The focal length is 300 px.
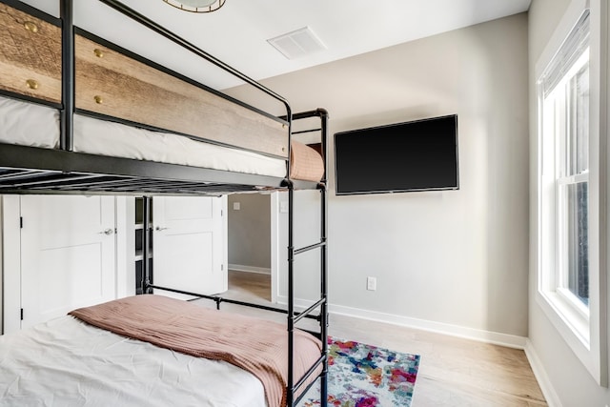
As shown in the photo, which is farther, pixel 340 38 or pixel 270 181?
pixel 340 38

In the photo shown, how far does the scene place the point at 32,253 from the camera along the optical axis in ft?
7.84

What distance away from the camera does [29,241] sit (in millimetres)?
2369

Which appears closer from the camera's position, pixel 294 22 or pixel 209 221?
pixel 294 22

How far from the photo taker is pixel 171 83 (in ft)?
2.85

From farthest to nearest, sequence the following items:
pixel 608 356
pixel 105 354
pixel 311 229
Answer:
pixel 311 229 → pixel 105 354 → pixel 608 356

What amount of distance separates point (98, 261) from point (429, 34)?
3.64 meters

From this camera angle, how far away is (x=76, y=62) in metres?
0.64

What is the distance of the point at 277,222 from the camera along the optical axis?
341 cm

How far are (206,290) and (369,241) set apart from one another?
2.08m

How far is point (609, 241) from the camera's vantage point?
105 cm

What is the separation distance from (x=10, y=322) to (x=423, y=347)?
3158 millimetres

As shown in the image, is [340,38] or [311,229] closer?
[340,38]

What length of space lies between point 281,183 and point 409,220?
1.75 meters

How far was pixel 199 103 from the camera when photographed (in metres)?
0.95

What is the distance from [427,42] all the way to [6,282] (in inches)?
153

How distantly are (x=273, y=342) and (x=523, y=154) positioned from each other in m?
2.27

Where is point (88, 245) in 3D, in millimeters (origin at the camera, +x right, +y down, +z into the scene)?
(-1985, 384, 2760)

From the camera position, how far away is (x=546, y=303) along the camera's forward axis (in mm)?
1794

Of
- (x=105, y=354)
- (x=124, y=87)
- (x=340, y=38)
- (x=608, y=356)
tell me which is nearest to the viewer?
(x=124, y=87)

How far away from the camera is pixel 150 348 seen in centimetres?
131

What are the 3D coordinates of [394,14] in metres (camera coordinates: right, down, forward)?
(0.69, -1.47, 2.35)

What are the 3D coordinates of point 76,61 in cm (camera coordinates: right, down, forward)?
(-49, -30, 64)
